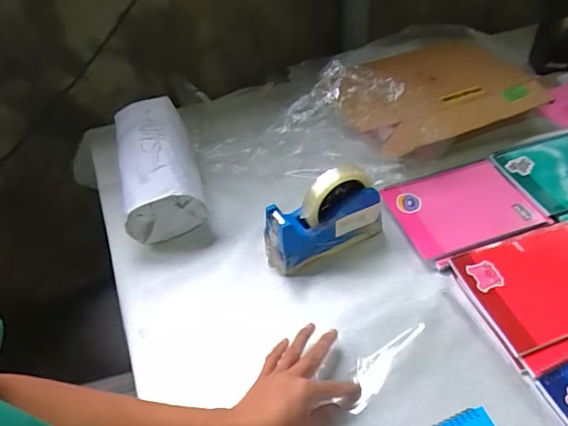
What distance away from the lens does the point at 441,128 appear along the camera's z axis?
0.669 meters

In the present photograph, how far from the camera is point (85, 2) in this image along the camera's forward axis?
85.0 centimetres

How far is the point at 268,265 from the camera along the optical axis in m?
0.606

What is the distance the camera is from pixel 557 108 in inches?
32.39

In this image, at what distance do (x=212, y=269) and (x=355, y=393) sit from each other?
25.8cm

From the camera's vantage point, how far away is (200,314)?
57.8 cm

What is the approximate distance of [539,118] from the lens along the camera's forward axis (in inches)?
32.51

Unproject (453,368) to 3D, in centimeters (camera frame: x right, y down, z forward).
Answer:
(19.2, 17.6, 48.2)

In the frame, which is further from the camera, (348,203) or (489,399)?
(348,203)

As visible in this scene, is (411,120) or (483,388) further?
(411,120)

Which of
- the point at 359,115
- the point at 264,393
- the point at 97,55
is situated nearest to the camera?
the point at 264,393

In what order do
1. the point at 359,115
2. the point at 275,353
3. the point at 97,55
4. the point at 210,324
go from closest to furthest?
the point at 275,353 → the point at 210,324 → the point at 359,115 → the point at 97,55

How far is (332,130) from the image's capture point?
657 mm

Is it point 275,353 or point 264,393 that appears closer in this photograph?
point 264,393

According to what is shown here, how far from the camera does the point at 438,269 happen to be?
0.574 metres

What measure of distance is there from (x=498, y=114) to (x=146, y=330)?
0.636 meters

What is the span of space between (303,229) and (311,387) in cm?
20.8

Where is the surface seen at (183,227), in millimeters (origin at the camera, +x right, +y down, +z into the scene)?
(-140, 21, 646)

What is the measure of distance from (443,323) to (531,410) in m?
0.127

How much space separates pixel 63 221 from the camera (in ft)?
3.510

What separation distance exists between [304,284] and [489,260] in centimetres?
24.6

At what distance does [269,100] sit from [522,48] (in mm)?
560

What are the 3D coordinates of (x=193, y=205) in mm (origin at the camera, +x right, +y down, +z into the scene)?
(-121, -10, 623)
